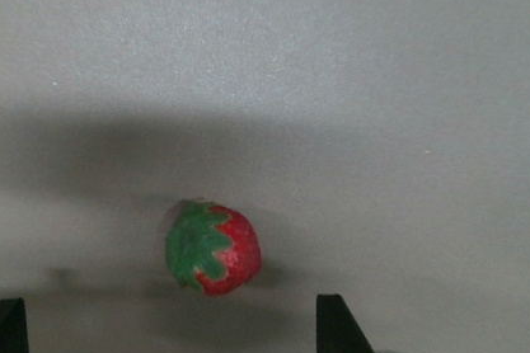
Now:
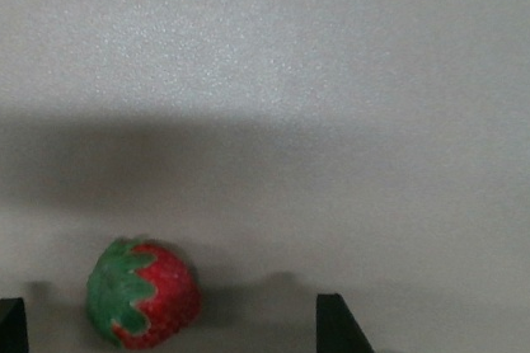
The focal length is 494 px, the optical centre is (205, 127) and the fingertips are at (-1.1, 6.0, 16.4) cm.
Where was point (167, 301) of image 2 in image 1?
[241, 254]
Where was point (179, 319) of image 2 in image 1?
[248, 271]
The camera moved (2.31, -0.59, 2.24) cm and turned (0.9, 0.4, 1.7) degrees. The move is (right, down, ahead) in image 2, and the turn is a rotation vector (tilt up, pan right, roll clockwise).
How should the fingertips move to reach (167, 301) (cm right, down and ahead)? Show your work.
Same point in image 1: (241, 254)
Lens distortion: small
Without the rotation = (241, 254) rotated by (-0.9, -0.4, -1.7) degrees = (242, 261)
Shift in x = 242 - 167 = 75 px
Pixels from centre = 242 - 205 = 37 px
Depth = (focal length * move right - pixels from centre * move ahead) / shift = (494 * 2.31 - 37 * 2.24) / 75 = (1141.14 - 82.88) / 75 = 1058.26 / 75 = 14.1 cm
Right of the camera = (x - centre x) * depth / focal length = (167 - 205) * 14.1 / 494 = -1.1 cm
Down from the camera = (y - centre y) * depth / focal length = (301 - 127) * 14.1 / 494 = 5.0 cm
Offset = (right, down, depth) - fingertips = (-1.1, 5.0, 14.1) - (-1.1, 6.0, 16.4) = (0.0, -1.0, -2.3) cm
Between the fingers? maybe
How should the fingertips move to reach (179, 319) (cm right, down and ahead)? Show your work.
Same point in image 1: (248, 271)
Lens distortion: small
Without the rotation = (248, 271) rotated by (-0.9, -0.4, -1.7) degrees = (249, 278)
Shift in x = 249 - 179 = 70 px
Pixels from centre = 249 - 205 = 44 px
Depth = (focal length * move right - pixels from centre * move ahead) / shift = (494 * 2.31 - 44 * 2.24) / 70 = (1141.14 - 98.56) / 70 = 1042.58 / 70 = 14.9 cm
Right of the camera = (x - centre x) * depth / focal length = (179 - 205) * 14.9 / 494 = -0.8 cm
Down from the camera = (y - centre y) * depth / focal length = (319 - 127) * 14.9 / 494 = 5.8 cm
Offset = (right, down, depth) - fingertips = (-0.8, 5.8, 14.9) - (-1.1, 6.0, 16.4) = (0.3, -0.2, -1.5) cm
Between the fingers? yes
